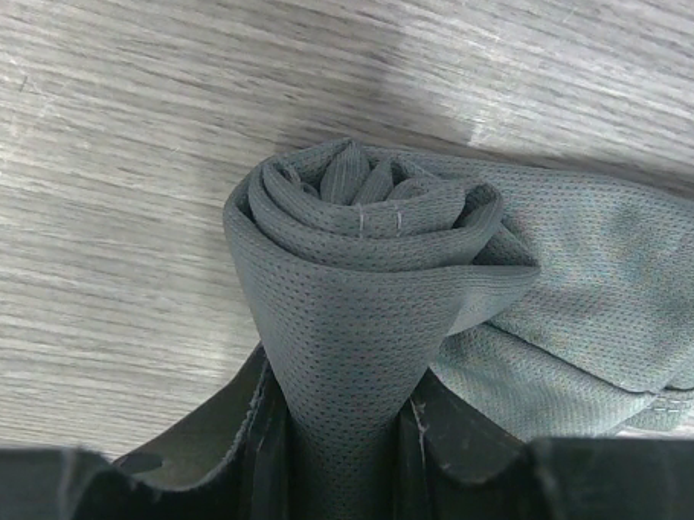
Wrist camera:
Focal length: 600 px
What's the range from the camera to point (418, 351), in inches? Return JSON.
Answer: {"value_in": 3.9}
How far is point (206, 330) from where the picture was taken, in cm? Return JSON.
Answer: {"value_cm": 15.4}
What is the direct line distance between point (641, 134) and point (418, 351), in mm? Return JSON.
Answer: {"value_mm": 71}
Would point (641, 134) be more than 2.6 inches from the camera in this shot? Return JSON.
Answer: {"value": true}
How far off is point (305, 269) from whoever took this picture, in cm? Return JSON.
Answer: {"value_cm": 9.2}
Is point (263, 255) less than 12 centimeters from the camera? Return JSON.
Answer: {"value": true}
